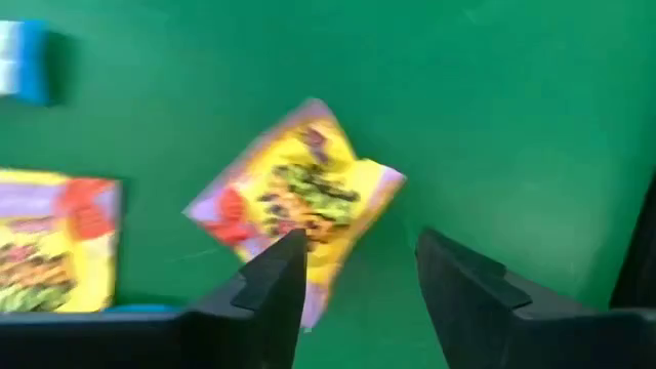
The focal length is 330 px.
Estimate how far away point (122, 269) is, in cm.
15.3
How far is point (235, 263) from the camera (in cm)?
15.4
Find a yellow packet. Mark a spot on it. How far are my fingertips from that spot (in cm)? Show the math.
Where the fingertips would meet: at (365, 241), depth ≈ 10.9 cm
Yellow packet: at (297, 183), depth ≈ 13.2 cm
Forward = object depth - fingertip depth = 13.2 - 10.9 = 2.3 cm
Right of the fingertips ≈ -2.5 cm
Down from the fingertips ≈ -1.9 cm
Total distance = √(forward² + right² + down²) = √(2.3² + (-2.5)² + (-1.9)²) = 3.9 cm
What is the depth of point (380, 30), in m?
0.146
